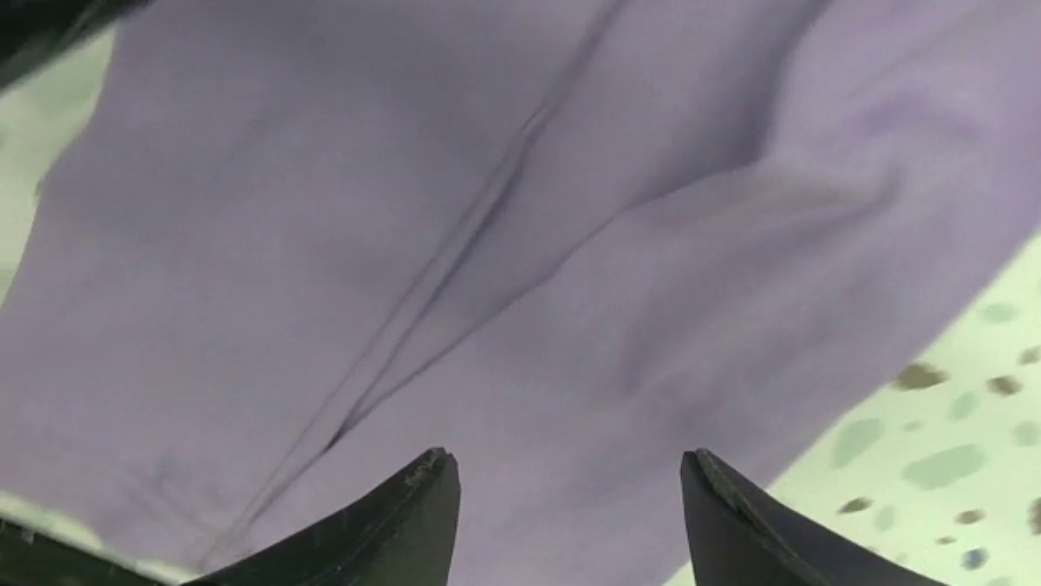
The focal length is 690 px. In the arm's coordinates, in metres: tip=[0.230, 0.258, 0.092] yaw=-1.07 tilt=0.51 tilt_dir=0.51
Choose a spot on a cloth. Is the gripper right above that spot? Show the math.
Cloth: pixel (578, 217)
Spot straight below the gripper: (571, 352)
Error right in the picture ≈ 0.002 m
Error up in the picture ≈ 0.043 m
Picture right, in the arm's axes = (cos(yaw), sin(yaw)) = (cos(-1.07), sin(-1.07)) = (0.480, -0.877)
Picture up, in the arm's axes = (-sin(yaw), cos(yaw)) = (0.877, 0.480)
Move = error right × picture right + error up × picture up = 0.002 × (0.480, -0.877) + 0.043 × (0.877, 0.480) = (0.039, 0.019) m
Goal = tip + move = (0.230, 0.258) + (0.039, 0.019) = (0.269, 0.277) m
Distance to move = √(0.039² + 0.019²) = 0.043 m
Lined up (within 0.02 m)? 0.043 ≥ 0.02, so no
